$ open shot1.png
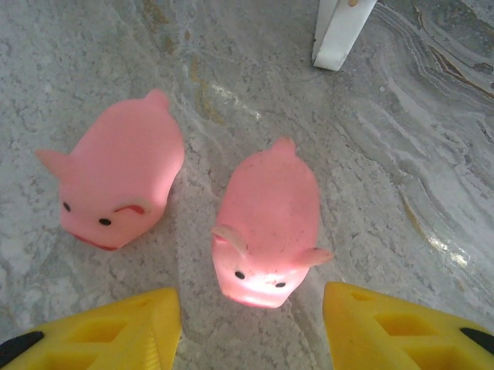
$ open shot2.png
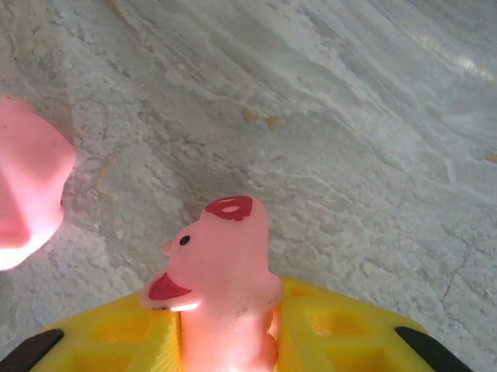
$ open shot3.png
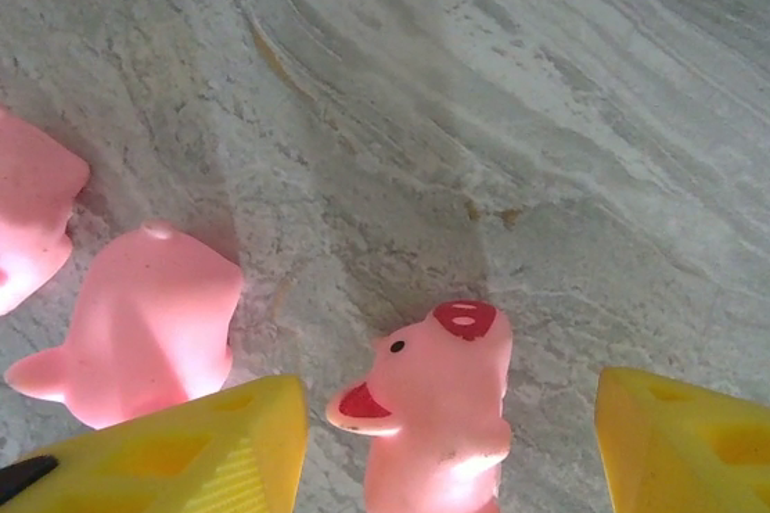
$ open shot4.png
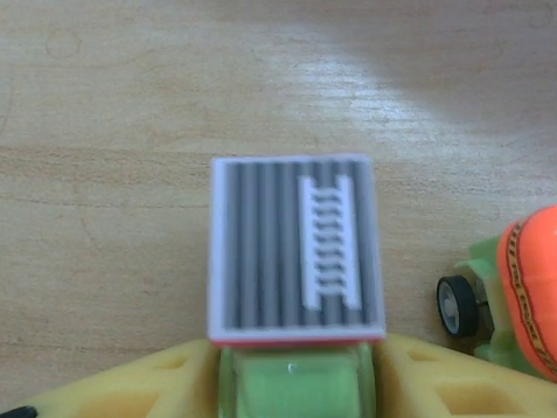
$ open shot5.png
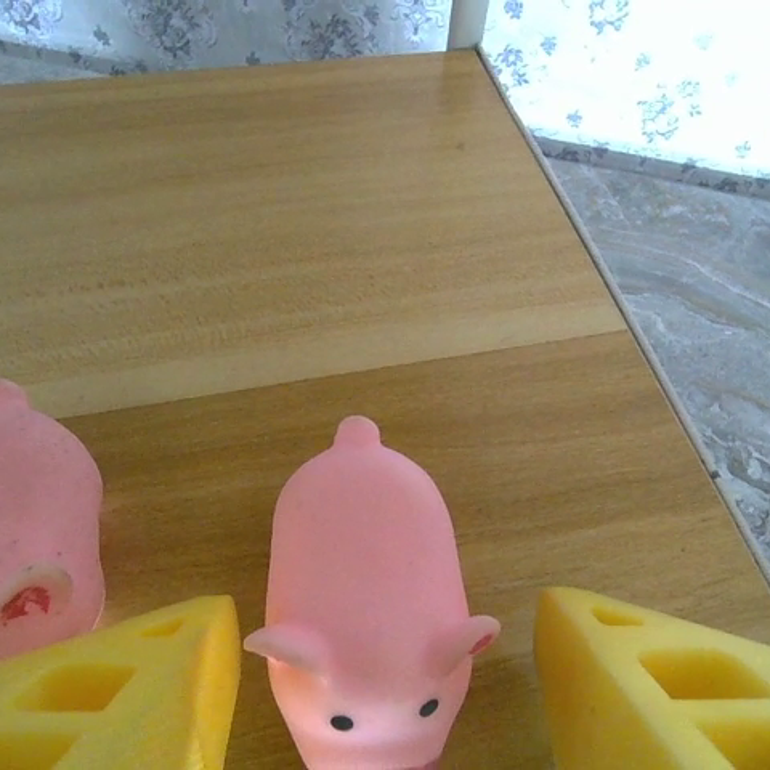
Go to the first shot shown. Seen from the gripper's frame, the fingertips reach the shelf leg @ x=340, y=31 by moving 0.033 meters to the right, 0.076 meters up and 0.054 meters forward.
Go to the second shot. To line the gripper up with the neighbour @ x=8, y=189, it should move 0.055 meters to the left and 0.032 meters up.
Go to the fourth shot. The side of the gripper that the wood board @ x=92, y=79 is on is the left.
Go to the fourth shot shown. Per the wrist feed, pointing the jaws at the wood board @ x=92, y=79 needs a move up.
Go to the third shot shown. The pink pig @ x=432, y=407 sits 0.004 meters from the gripper's fingertips.
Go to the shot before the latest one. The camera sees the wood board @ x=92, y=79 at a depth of 0.120 meters.
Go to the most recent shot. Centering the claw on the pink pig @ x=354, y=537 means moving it 0.005 meters to the left and 0.017 meters up.
